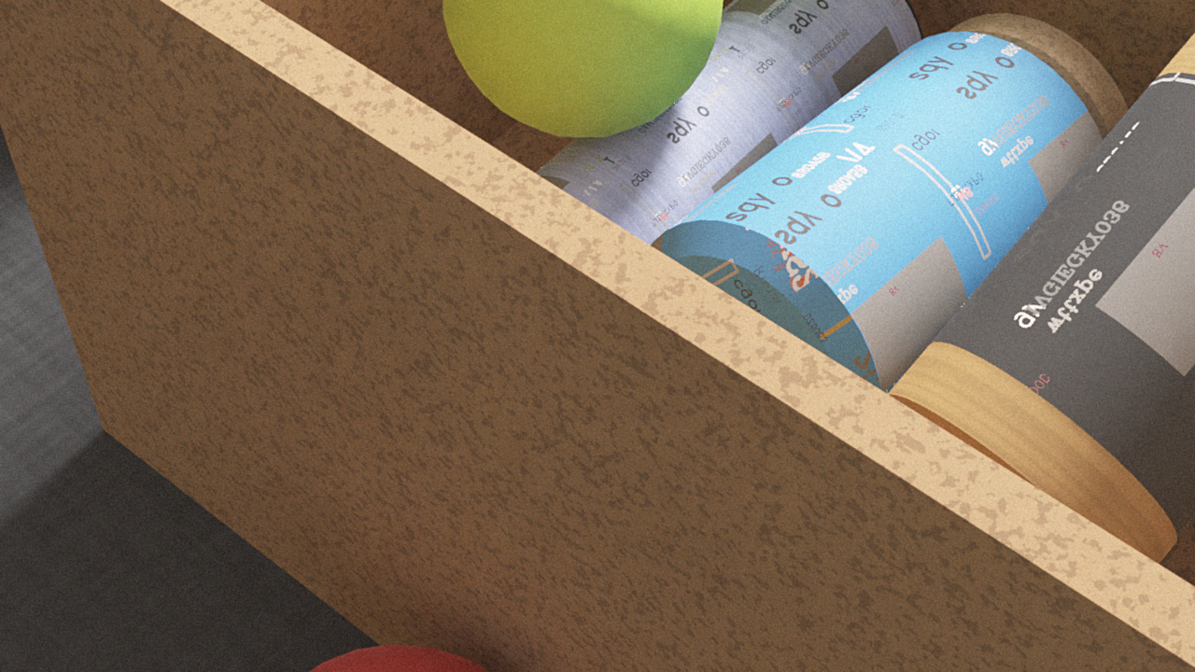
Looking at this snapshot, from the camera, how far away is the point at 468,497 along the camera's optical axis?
487 millimetres

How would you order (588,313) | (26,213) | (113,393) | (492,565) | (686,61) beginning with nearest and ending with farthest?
(588,313) → (492,565) → (686,61) → (113,393) → (26,213)

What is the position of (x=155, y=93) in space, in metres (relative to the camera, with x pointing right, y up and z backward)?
(-0.095, 0.052, -0.464)

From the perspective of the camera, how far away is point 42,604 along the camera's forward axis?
1.980 feet

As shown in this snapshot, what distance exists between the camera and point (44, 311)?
670 mm

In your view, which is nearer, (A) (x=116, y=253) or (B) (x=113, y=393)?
(A) (x=116, y=253)

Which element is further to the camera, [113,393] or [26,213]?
[26,213]

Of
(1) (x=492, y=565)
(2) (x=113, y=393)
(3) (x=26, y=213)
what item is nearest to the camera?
(1) (x=492, y=565)

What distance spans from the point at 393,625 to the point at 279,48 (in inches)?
7.96

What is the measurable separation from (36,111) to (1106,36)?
0.299 m

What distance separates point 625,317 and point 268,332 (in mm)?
144

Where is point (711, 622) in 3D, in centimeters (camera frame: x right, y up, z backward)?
(2.3, -5.9, -44.2)

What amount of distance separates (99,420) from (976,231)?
279 mm

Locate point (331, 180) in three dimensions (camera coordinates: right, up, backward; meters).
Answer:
(-0.053, 0.031, -0.433)

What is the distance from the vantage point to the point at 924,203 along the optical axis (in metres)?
0.499

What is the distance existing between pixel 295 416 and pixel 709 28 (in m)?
0.142

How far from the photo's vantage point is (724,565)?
0.422 meters

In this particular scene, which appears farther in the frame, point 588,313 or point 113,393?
point 113,393

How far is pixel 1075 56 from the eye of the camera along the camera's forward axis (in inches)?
21.56

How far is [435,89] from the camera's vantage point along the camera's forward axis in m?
0.663

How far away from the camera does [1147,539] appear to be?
17.43 inches

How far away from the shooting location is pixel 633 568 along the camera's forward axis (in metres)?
0.452
